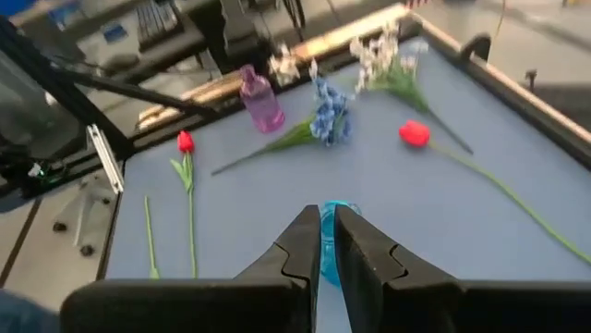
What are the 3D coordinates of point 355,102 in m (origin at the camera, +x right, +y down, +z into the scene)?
(0.114, -0.135, 0.608)

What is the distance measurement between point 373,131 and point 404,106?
0.271 feet

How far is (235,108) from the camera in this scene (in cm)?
68.6

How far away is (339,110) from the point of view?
0.554 meters

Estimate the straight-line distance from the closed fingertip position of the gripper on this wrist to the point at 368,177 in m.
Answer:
0.382

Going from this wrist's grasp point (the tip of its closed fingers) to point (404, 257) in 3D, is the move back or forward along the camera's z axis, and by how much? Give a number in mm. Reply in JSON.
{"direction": "back", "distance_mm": 42}

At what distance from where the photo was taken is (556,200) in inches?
14.55

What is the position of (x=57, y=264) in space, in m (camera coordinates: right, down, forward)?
(-1.425, 0.564, 1.726)

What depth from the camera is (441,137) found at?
0.487 m

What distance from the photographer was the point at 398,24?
2.274 ft

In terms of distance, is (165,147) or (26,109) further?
(26,109)

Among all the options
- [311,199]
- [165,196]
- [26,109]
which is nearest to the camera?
[311,199]

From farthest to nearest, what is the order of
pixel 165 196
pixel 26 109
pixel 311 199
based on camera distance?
pixel 26 109
pixel 165 196
pixel 311 199

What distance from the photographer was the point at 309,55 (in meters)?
0.727

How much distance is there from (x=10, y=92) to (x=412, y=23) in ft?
6.824

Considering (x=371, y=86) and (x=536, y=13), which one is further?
(x=536, y=13)

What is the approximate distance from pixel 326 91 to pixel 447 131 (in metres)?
0.228

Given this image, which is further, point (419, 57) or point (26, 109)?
point (26, 109)

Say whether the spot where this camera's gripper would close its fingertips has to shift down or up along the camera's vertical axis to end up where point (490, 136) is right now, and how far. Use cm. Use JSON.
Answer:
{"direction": "up", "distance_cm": 6.8}

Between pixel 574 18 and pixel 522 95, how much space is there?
205.0 cm

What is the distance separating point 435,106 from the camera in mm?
536

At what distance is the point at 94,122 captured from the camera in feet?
2.025

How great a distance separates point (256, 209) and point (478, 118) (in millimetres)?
401

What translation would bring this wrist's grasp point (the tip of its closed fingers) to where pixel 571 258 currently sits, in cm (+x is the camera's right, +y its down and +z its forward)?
(29.1, 8.1, 21.5)

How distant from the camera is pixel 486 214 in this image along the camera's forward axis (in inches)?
15.12

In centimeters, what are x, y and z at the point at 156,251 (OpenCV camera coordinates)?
(-24.2, 14.0, 49.9)

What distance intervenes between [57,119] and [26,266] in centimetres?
93.1
